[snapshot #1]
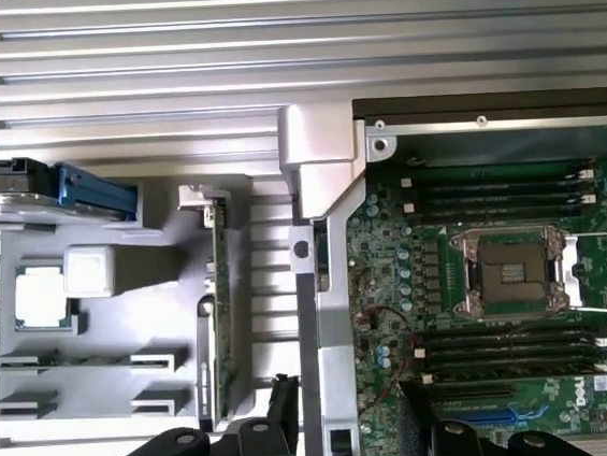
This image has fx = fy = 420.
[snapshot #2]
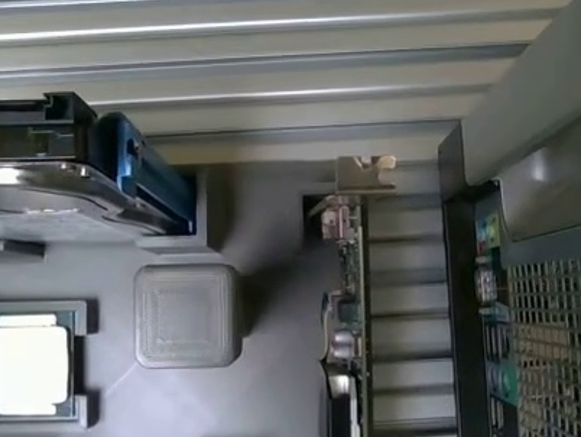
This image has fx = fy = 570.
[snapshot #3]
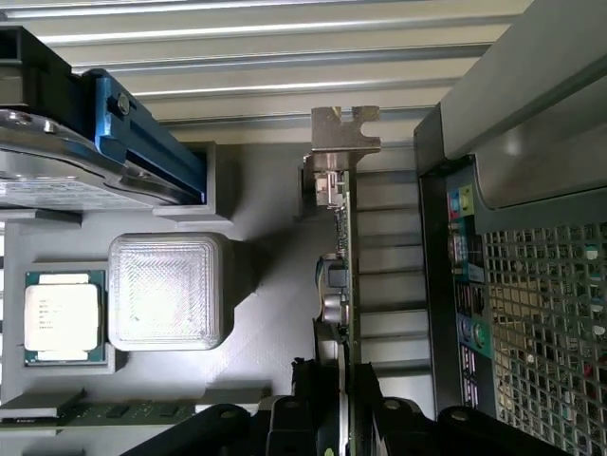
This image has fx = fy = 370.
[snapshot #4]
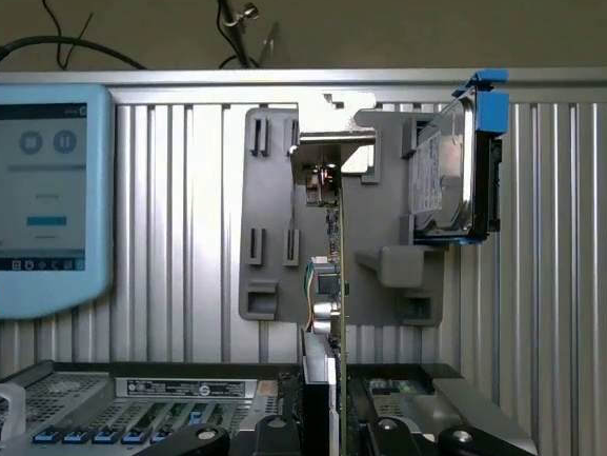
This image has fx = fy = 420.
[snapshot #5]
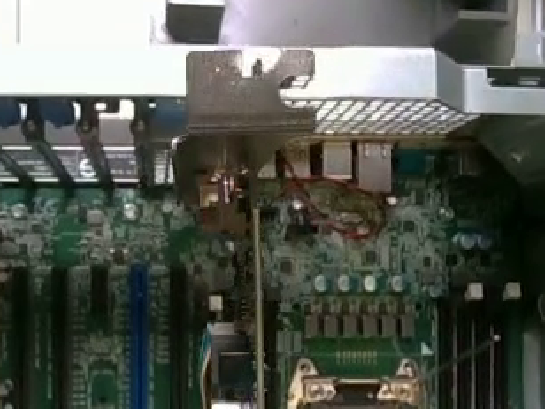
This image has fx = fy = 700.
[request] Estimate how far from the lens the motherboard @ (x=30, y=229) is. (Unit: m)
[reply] Approx. 0.356 m
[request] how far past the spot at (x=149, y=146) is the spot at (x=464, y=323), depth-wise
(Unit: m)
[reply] Approx. 0.114 m
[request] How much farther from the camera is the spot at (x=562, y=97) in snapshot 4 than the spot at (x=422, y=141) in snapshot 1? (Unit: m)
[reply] 0.219 m
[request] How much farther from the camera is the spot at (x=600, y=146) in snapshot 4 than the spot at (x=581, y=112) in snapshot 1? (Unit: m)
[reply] 0.236 m
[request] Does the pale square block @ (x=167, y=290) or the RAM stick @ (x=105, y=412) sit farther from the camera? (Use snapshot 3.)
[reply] The RAM stick
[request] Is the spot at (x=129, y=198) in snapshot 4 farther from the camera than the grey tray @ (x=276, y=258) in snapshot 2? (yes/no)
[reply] Yes
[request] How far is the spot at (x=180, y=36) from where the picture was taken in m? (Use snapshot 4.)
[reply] Approx. 1.287 m
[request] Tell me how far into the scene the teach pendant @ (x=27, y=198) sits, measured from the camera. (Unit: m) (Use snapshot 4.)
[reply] Approx. 0.394 m
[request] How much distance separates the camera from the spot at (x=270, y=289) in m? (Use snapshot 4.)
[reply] Approx. 0.384 m
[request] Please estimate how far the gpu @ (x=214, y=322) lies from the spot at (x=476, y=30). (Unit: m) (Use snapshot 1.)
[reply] Approx. 0.342 m
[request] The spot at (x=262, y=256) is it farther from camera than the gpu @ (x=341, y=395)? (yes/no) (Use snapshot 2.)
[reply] Yes
